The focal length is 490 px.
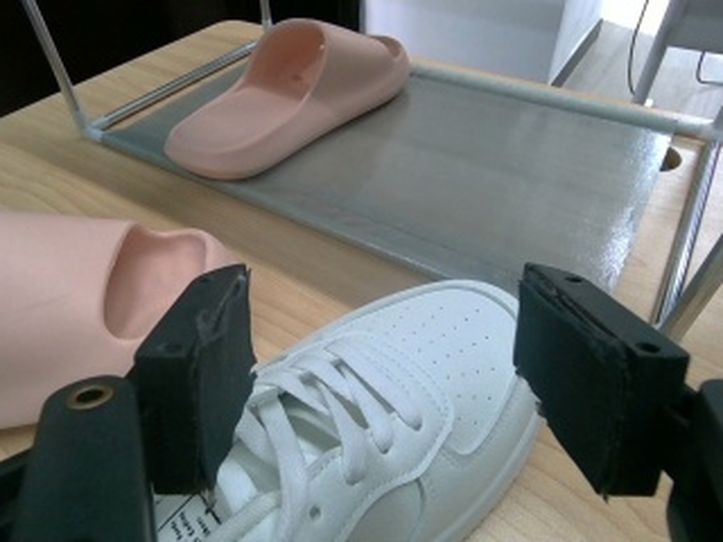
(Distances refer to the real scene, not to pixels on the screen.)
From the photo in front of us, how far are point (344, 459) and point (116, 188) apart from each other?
1.090 feet

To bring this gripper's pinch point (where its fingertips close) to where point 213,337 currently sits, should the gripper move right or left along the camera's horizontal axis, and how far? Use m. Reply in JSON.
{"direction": "left", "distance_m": 0.028}

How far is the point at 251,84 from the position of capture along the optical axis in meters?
0.43

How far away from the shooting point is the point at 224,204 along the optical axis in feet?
1.19

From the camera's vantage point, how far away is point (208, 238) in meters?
0.28

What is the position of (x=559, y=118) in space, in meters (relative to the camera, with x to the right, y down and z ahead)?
(0.172, -0.133, 0.433)

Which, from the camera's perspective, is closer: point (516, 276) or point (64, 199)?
point (516, 276)

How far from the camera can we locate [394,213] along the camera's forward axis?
348 millimetres

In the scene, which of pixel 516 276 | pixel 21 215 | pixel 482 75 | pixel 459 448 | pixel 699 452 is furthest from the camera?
pixel 482 75

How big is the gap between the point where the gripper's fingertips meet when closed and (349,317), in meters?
0.11

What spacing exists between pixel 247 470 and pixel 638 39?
253.4 centimetres

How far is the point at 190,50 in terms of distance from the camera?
0.57m

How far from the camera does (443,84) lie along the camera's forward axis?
0.48 metres

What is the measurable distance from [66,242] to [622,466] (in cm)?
24.8

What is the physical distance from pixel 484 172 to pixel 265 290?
7.60 inches

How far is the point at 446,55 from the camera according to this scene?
1.82 meters

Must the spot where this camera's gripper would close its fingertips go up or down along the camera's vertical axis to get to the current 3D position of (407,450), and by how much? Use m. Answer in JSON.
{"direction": "down", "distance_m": 0.050}

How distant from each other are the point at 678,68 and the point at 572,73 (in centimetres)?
39.4

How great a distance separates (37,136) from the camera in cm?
44.6

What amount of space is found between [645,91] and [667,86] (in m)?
0.38

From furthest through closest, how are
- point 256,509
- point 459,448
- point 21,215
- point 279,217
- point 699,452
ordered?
point 279,217, point 21,215, point 459,448, point 256,509, point 699,452

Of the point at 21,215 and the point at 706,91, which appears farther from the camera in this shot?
the point at 706,91

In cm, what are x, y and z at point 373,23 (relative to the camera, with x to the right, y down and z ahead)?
(4.6, -94.6, 187.1)

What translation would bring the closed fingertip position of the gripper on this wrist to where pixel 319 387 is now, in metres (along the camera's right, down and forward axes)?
(-0.018, 0.033, 0.051)

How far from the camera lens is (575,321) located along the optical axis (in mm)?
82

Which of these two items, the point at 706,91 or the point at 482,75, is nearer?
the point at 482,75

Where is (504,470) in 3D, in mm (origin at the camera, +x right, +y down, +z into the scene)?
(55, 77, 191)
